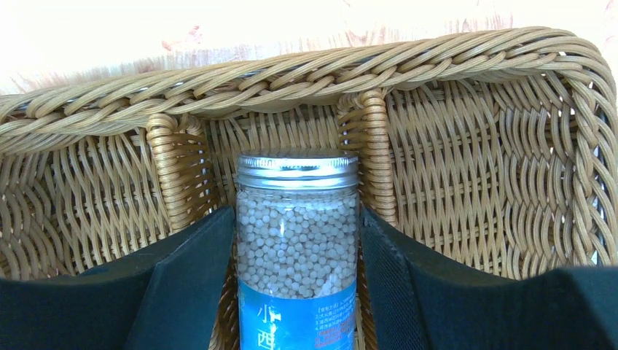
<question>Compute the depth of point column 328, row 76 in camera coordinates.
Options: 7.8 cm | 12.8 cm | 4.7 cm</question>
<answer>12.8 cm</answer>
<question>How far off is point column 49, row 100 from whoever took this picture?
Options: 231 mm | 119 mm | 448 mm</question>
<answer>119 mm</answer>
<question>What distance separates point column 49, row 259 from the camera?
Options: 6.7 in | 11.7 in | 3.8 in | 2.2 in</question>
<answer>6.7 in</answer>
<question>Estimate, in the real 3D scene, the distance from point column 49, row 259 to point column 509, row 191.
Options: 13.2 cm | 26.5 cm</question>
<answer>26.5 cm</answer>
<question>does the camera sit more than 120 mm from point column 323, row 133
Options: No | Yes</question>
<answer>Yes</answer>
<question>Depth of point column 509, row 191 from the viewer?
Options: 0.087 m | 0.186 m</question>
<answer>0.186 m</answer>
